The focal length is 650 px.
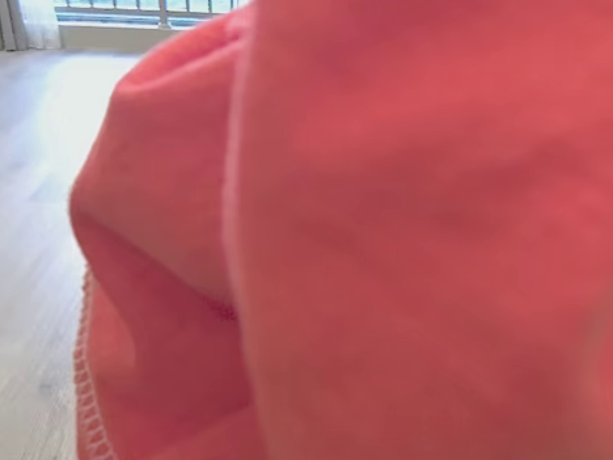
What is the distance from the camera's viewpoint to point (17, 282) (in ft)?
4.227

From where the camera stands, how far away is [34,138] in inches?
83.64

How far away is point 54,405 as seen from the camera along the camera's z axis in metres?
0.958

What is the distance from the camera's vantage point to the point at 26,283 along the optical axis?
127.9cm

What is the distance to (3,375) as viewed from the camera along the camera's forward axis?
1027 millimetres

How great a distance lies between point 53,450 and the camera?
0.880 m
